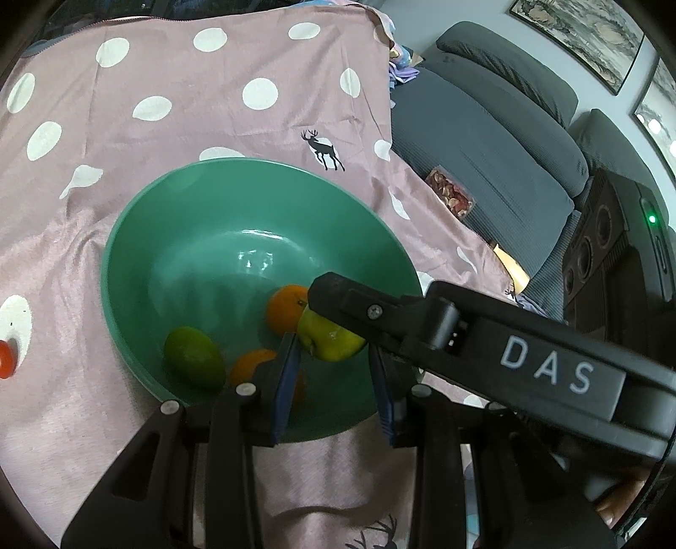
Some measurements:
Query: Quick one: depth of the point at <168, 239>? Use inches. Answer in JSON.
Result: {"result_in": 6.5}
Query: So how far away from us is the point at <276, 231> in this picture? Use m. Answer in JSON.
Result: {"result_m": 0.236}
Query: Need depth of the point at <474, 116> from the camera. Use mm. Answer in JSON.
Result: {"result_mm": 560}
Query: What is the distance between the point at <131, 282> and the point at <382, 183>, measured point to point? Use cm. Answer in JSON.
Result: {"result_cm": 47.2}
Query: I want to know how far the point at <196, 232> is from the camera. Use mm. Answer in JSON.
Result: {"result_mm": 190}
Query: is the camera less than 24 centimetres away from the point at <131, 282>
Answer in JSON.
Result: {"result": true}
